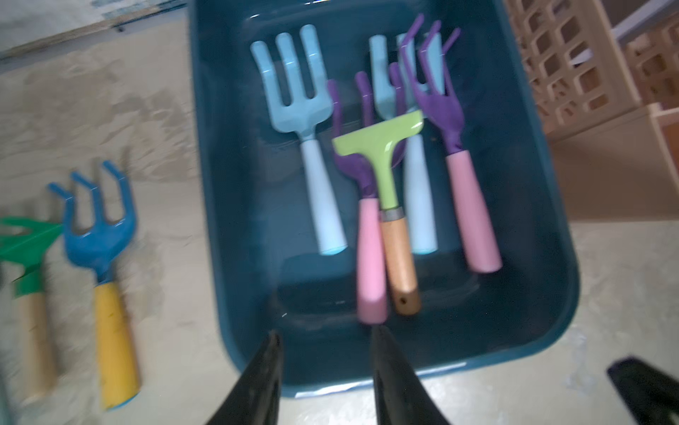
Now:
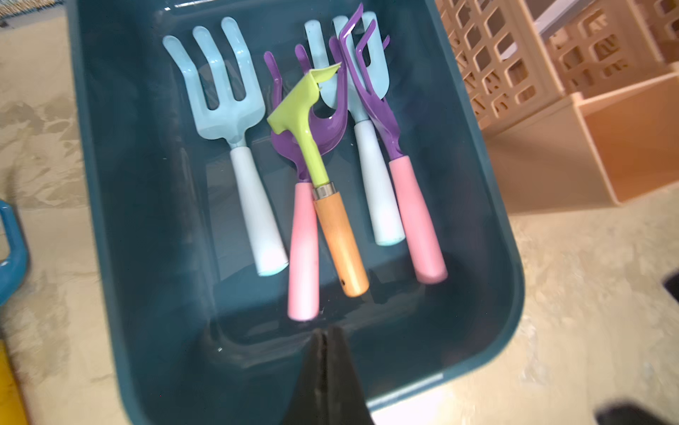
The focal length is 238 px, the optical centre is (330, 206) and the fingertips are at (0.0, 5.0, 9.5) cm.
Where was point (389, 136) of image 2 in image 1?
[449, 131]
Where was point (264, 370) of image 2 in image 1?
[323, 336]
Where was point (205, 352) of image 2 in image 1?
[272, 313]
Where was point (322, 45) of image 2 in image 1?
[384, 52]
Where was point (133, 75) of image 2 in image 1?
[225, 75]
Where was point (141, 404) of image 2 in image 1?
[237, 345]
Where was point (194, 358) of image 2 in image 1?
[263, 317]
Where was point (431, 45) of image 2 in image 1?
[499, 50]
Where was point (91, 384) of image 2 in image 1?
[178, 327]
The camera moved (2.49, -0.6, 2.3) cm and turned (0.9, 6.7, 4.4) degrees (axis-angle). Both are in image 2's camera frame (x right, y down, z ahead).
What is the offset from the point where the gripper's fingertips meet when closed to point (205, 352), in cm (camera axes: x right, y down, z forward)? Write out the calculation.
Match in image 1: (272, 313)
Lens distortion: small
With the camera's turn undone = (272, 313) rotated by (-0.9, -6.7, -4.4) degrees = (250, 327)
Parallax in x = 250 - 205 = 45 px
Pixels from centre = 250 - 330 = -80 px
Depth = (focal length × move right - pixels from centre × move ahead) / parallax = (238 × 2.49 - (-80) × 2.3) / 45 = (592.62 - (-184)) / 45 = 776.62 / 45 = 17.3 cm
Right of the camera ≈ -9.1 cm
Down from the camera ≈ 9.9 cm
From the fingertips = (right, down, depth) - fingertips = (-9.1, 9.9, 17.3) - (0.0, 5.0, 9.5) = (-9.1, 4.9, 7.8) cm
Between the fingers? no
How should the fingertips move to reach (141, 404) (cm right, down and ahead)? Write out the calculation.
Match in image 1: (237, 345)
Lens distortion: small
With the camera's turn undone = (237, 345) rotated by (-0.9, -6.7, -4.4) degrees = (214, 366)
Parallax in x = 214 - 141 = 73 px
Pixels from centre = 214 - 330 = -116 px
Depth = (focal length × move right - pixels from centre × move ahead) / parallax = (238 × 2.49 - (-116) × 2.3) / 73 = (592.62 - (-266.8)) / 73 = 859.42 / 73 = 11.8 cm
Right of the camera ≈ -9.4 cm
Down from the camera ≈ 9.3 cm
From the fingertips = (right, down, depth) - fingertips = (-9.4, 9.3, 11.8) - (0.0, 5.0, 9.5) = (-9.4, 4.3, 2.3) cm
Between the fingers? no
